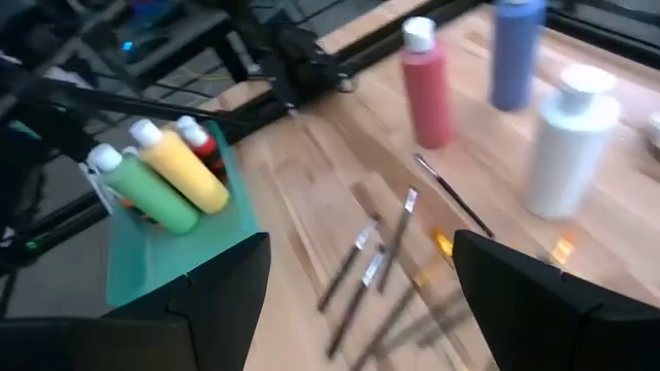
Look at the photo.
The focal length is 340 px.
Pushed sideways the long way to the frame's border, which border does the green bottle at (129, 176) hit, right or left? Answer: right
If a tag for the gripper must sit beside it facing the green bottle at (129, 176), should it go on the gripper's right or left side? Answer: left
